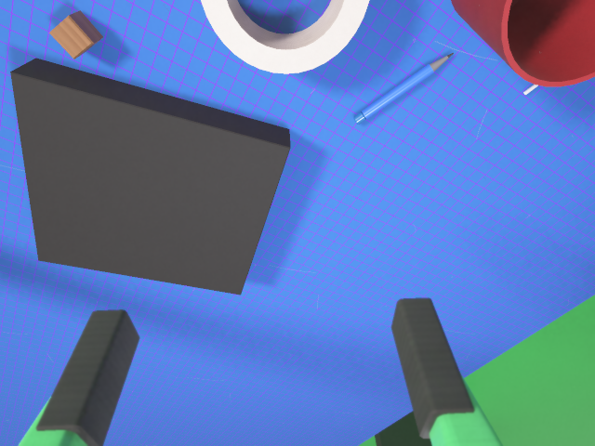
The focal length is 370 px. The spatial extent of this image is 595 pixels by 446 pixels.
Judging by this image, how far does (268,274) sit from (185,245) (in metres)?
0.121

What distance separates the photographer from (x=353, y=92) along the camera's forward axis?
31.8cm

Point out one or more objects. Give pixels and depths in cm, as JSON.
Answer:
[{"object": "box", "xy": [143, 178], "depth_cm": 31.9}, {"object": "cube", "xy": [76, 34], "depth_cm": 26.2}, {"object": "pen", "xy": [400, 90], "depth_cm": 31.1}]

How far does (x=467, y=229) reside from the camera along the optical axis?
42.3cm

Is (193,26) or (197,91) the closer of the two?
(193,26)

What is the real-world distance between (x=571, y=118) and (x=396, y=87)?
0.174 metres

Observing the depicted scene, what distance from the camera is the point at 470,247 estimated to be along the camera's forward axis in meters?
0.441

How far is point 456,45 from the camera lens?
29.8cm

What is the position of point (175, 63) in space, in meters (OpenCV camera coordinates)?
(-0.098, -0.128, 0.297)

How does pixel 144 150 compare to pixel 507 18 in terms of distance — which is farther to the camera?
pixel 144 150

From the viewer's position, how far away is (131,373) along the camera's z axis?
578 millimetres

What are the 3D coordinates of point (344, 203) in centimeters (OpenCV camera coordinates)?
(5.0, -2.0, 39.2)

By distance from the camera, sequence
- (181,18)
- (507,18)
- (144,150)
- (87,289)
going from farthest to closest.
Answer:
(87,289) → (144,150) → (181,18) → (507,18)

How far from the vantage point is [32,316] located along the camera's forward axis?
482 mm

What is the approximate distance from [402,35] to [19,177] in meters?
0.371

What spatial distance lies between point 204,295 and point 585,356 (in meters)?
2.158

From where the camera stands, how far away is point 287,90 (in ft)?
1.033

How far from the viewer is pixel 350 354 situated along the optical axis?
0.572m
